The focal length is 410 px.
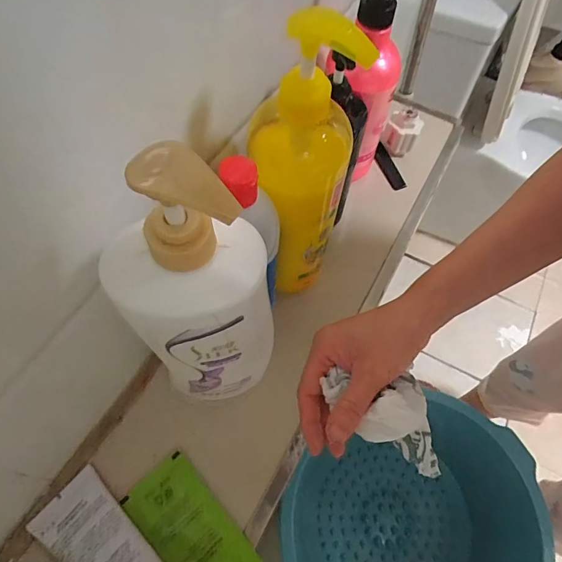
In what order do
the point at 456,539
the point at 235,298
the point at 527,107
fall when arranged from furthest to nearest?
the point at 527,107 > the point at 456,539 > the point at 235,298

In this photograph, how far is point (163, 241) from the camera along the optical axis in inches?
8.28

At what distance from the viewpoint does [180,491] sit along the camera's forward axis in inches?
14.17

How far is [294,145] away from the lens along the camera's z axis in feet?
1.000

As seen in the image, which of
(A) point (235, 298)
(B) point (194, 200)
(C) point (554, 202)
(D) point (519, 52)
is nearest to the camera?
(B) point (194, 200)

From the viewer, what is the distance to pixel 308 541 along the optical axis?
71.9 centimetres

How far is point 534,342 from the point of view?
669 mm

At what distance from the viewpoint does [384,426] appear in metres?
0.284

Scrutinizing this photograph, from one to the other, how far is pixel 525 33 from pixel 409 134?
56.4cm

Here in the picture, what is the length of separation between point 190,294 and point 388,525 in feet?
2.331

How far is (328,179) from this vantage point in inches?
12.66

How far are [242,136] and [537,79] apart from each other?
4.595 feet

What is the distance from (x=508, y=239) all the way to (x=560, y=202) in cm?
4.8

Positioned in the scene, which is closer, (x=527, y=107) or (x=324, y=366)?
(x=324, y=366)

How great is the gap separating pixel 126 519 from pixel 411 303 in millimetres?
284

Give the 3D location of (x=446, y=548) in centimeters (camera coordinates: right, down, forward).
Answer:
(29.8, 47.8, 71.8)

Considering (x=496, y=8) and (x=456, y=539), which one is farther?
(x=496, y=8)

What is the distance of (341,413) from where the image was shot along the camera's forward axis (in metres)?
0.278

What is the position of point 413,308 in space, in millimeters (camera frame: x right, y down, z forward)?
(95, 19, 292)

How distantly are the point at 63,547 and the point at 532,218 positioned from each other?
436mm

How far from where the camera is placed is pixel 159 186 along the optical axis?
0.173 metres

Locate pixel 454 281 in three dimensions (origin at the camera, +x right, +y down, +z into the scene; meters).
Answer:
(0.126, 0.000, 0.295)

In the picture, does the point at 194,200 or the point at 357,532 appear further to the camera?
the point at 357,532
